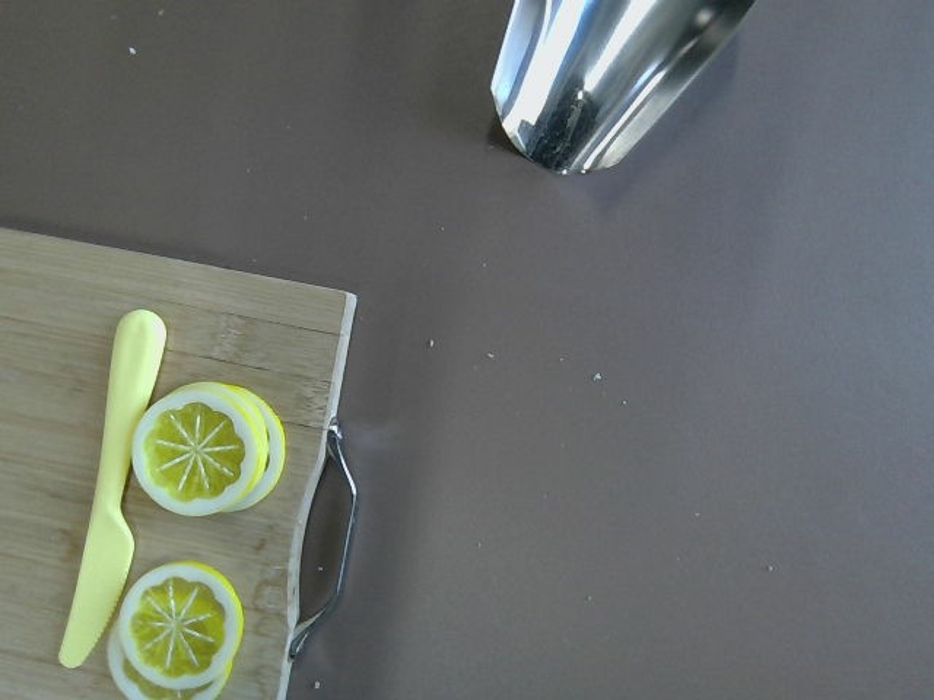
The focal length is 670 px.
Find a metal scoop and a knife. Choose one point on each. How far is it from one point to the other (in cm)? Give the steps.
Metal scoop: at (588, 73), depth ≈ 30.1 cm
Knife: at (134, 358), depth ≈ 30.9 cm
Gap in the image plane ≈ 24.2 cm
Depth gap = 30.9 - 30.1 = 0.8 cm
Distance = √(gap in the image plane² + depth gap²) = √(24.2² + 0.8²) = 24.2 cm
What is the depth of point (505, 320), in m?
0.33
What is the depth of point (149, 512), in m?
0.32
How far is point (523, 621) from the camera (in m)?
0.33
